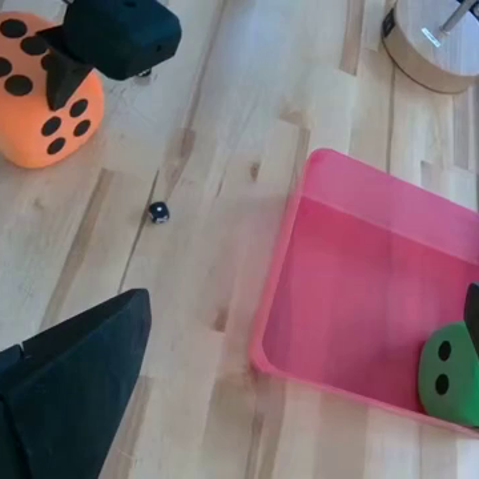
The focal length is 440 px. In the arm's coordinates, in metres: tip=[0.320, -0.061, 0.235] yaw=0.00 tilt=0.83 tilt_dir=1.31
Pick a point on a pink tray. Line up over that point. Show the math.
Pink tray: pixel (386, 281)
Where the gripper would land: (199, 396)
Offset right in the picture ~ 0.167 m
Offset up in the picture ~ 0.108 m
Picture right, in the arm's axes = (cos(yaw), sin(yaw)) = (cos(0.00), sin(0.00)) = (1.000, 0.000)
Picture up, in the arm's axes = (-sin(yaw), cos(yaw)) = (0.000, 1.000)
Move = offset right * picture right + offset up * picture up = 0.167 * (1.000, 0.000) + 0.108 * (0.000, 1.000) = (0.167, 0.108) m
Goal = tip + move = (0.320, -0.061) + (0.167, 0.108) = (0.487, 0.047) m
Distance to move = sqrt(0.167**2 + 0.108**2) = 0.199 m
Already lined up (within 0.02 m)? 0.199 >= 0.02, so no
